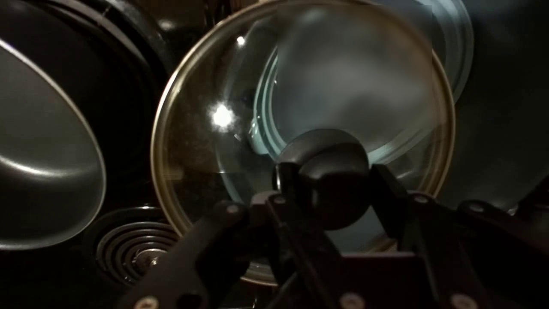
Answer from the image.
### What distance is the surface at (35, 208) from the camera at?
Approx. 0.312 meters.

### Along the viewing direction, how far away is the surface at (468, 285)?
Approx. 0.074 meters.

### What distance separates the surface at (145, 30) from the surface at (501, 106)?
Approx. 0.327 meters.

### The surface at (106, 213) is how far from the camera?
Approx. 0.374 meters.

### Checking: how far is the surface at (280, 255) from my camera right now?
Approx. 0.106 meters.

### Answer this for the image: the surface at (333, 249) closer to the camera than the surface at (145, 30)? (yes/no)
Yes.

